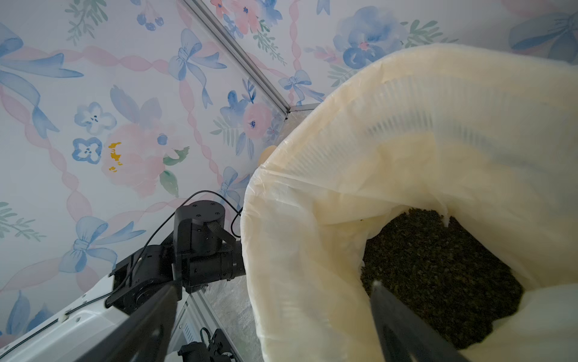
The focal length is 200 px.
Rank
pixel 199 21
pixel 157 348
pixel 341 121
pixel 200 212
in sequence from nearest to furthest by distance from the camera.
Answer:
1. pixel 157 348
2. pixel 341 121
3. pixel 200 212
4. pixel 199 21

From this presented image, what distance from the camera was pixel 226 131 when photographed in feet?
2.389

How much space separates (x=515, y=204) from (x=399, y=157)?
0.396ft

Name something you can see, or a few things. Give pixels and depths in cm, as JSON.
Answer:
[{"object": "tea leaves", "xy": [438, 275], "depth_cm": 30.1}]

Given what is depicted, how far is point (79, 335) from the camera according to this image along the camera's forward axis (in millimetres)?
246

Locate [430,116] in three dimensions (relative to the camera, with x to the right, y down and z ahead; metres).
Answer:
(0.164, -0.064, 0.215)

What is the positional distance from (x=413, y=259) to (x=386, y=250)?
4.6 centimetres

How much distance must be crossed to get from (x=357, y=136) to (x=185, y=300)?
79.0 centimetres

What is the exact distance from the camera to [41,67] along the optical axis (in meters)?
0.426

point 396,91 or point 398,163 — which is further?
point 398,163

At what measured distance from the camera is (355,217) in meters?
0.340

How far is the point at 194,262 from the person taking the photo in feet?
0.979

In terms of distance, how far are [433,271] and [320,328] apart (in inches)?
8.72

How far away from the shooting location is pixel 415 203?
35.8 centimetres

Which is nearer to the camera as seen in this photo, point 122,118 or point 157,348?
point 157,348

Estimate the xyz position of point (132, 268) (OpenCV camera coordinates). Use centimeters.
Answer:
(-19.6, 11.1, 27.6)

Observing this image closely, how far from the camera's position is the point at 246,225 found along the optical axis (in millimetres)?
228

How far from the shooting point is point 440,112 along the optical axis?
20.3cm
